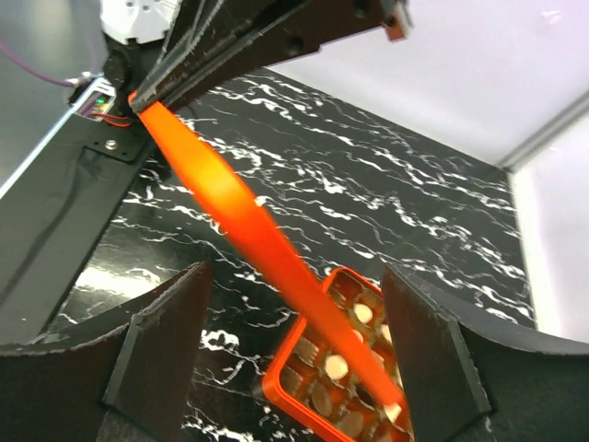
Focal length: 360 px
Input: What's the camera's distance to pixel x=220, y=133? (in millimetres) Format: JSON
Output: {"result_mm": 602}
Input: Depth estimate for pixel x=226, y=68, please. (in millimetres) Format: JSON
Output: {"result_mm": 164}
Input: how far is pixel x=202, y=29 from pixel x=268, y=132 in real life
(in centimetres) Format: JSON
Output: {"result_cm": 49.3}
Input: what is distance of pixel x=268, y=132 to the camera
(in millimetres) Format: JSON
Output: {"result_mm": 639}
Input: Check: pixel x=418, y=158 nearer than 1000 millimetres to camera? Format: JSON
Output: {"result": true}
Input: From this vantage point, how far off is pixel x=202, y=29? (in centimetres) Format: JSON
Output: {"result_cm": 15.3}
